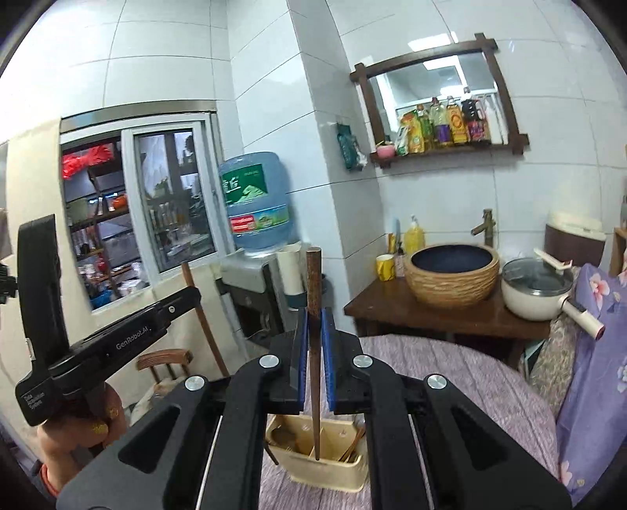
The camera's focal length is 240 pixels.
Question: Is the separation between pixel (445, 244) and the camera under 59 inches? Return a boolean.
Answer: true

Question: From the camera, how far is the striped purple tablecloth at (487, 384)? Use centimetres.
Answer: 38.4

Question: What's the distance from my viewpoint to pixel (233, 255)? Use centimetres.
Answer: 107.9

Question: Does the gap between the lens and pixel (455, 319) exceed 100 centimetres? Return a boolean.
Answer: false

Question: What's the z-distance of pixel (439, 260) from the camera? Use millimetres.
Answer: 935

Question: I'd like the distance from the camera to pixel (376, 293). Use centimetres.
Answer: 99.5

